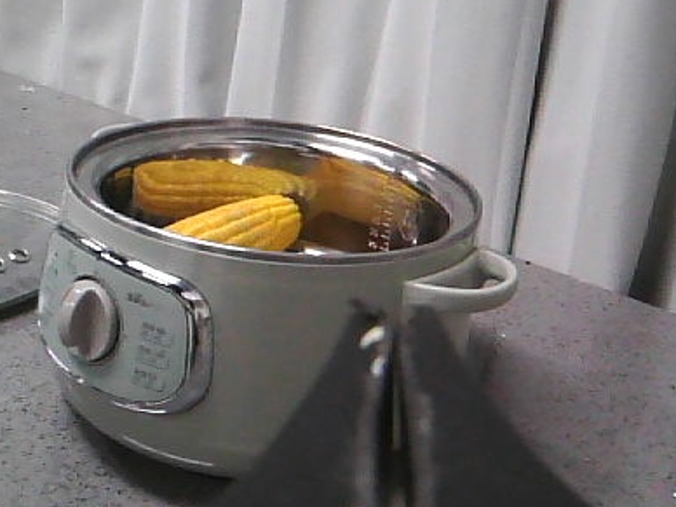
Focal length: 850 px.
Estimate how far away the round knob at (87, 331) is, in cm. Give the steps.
Physical size ≈ 4.1 cm
Edges: (87, 279), (87, 361)
Apparent size = 361 - 279 = 82 px
Depth = focal length * physical size / apparent size = 850 * 4.1 / 82 = 42.5 cm
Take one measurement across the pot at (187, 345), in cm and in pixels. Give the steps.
Physical size ≈ 25.8 cm
Edges: (56, 366), (427, 158)
Apparent size = sqrt((427 - 56)^2 + (366 - 158)^2) = 425 px
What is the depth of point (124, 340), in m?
0.42
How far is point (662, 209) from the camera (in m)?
0.78
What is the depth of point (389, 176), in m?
0.59
